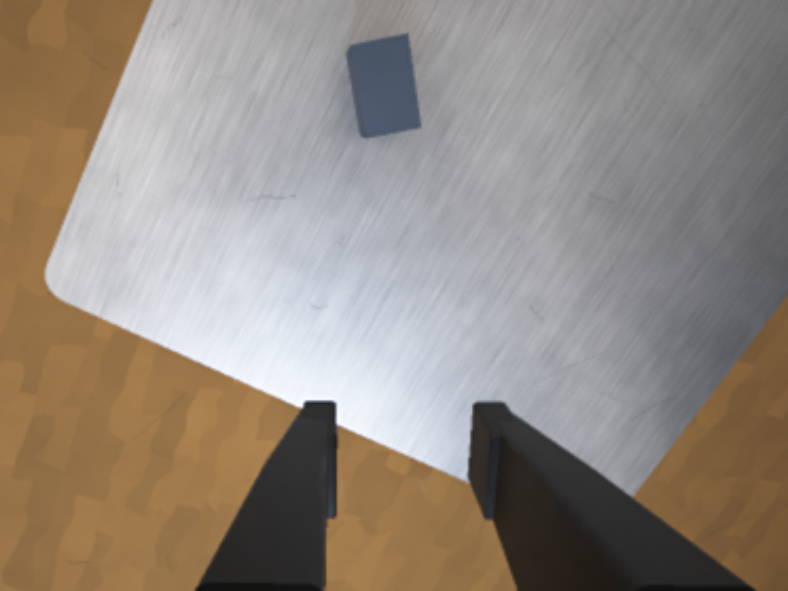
The remaining forward travel before the fingers are even with the block at (384,85) is 9.9 centimeters.
The along-axis distance from the fingertips to the spot at (337,62) works out to 12.8 centimeters.
The distance separating the spot at (761,90) from the fingertips is 23.2 centimeters.
The up/down move of the end effector in its own frame that lines it up with the block at (384,85) is 8.9 centimeters up.
